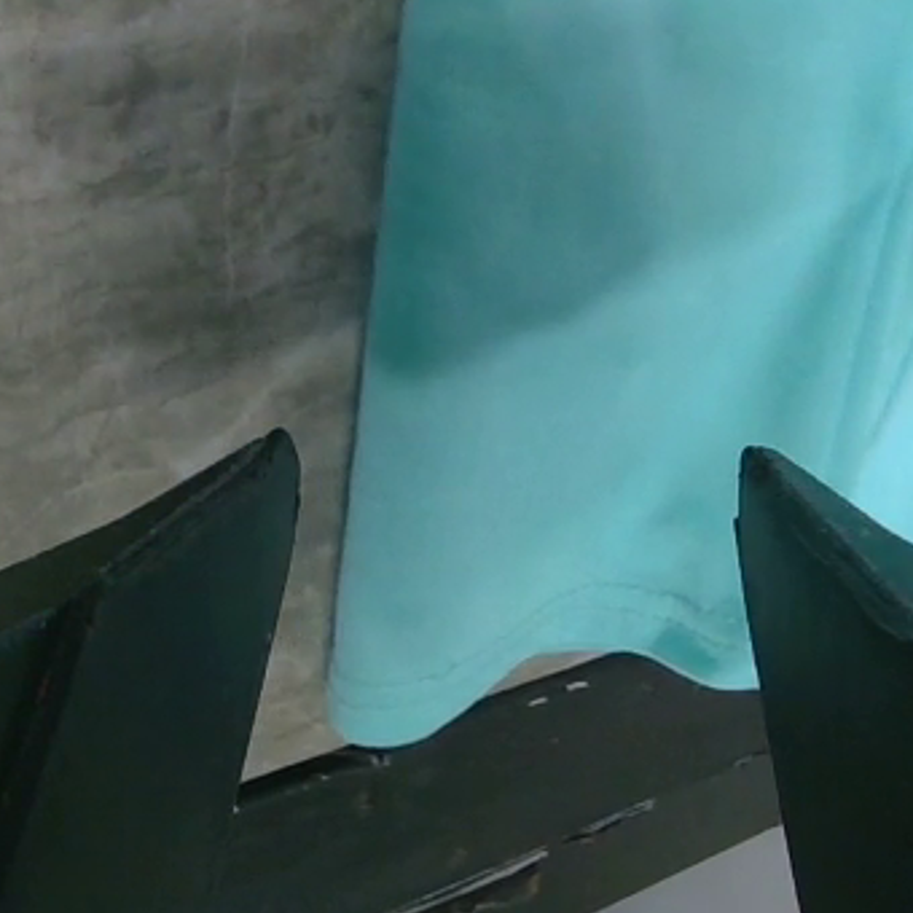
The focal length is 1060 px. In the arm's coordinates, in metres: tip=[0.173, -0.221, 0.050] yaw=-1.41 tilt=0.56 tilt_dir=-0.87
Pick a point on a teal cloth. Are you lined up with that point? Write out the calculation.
Teal cloth: pixel (866, 38)
Going straight down, the gripper lands at: (418, 339)
Error right in the image ≈ 0.090 m
Error up in the image ≈ 0.036 m
Image right, in the arm's axes = (cos(yaw), sin(yaw)) = (cos(-1.41), sin(-1.41)) = (0.160, -0.987)
Image up, in the arm's axes = (-sin(yaw), cos(yaw)) = (0.987, 0.160)
Move = error right · image right + error up · image up = 0.090 · (0.160, -0.987) + 0.036 · (0.987, 0.160) = (0.050, -0.083) m
New position = tip + move = (0.173, -0.221) + (0.050, -0.083) = (0.223, -0.304) m
Length of the move = √(0.050² + (-0.083)²) = 0.097 m
Lined up (within 0.02 m)? 0.097 ≥ 0.02, so no
